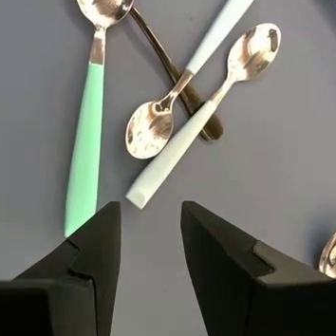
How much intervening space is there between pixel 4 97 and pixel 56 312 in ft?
0.62

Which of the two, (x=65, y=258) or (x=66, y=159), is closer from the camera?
(x=65, y=258)

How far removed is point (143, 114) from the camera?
0.686 feet

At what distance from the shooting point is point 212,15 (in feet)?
0.74

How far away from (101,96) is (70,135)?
0.112 feet

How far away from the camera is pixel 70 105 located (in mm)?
200

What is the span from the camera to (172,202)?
8.88 inches

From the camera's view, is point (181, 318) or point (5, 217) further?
point (181, 318)

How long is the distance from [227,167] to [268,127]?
0.04 meters

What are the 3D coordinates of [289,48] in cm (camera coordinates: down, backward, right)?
(-9.2, -24.7, 9.2)

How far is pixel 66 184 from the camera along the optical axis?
202mm

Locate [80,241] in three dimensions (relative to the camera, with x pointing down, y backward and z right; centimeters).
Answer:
(1.8, -7.2, -2.1)

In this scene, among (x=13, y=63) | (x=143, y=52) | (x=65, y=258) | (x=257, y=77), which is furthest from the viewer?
(x=257, y=77)

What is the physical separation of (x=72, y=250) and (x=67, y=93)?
0.510 ft

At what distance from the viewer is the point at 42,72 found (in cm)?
19.4

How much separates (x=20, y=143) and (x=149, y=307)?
0.15 meters

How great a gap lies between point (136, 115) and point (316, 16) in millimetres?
164

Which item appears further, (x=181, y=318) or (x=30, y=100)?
(x=181, y=318)

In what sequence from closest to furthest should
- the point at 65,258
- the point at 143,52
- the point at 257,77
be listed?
the point at 65,258 < the point at 143,52 < the point at 257,77

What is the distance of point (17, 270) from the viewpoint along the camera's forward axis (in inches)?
7.68

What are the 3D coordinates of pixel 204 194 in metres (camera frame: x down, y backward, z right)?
(0.020, -0.233, 0.026)

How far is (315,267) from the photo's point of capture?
0.870ft

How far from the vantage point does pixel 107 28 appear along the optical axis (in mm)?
204
